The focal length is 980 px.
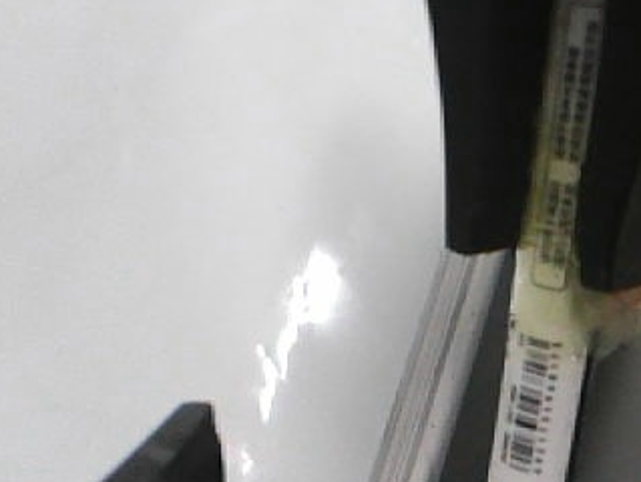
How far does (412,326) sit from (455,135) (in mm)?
184

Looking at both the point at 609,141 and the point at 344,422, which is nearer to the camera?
the point at 609,141

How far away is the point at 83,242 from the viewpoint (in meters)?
0.287

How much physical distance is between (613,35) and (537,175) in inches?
1.07

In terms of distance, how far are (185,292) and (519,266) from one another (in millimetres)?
169

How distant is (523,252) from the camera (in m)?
0.134

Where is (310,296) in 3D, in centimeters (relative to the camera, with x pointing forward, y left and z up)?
(30.0, 0.3, -1.7)

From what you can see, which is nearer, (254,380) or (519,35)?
(519,35)

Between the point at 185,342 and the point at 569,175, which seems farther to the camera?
the point at 185,342

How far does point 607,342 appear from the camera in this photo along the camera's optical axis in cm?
14.2

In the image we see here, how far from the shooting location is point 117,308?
0.935 ft

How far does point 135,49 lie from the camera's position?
0.305 meters

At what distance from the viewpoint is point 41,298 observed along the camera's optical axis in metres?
0.280

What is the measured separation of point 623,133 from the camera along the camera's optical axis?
11.2cm

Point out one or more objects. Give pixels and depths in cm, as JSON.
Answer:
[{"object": "black marker", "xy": [545, 356], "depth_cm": 13.8}]

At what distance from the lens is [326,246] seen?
0.306 metres

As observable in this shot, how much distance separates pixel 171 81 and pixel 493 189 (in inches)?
7.73

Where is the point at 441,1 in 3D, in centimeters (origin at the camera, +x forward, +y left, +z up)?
(11.9, -1.5, 2.9)
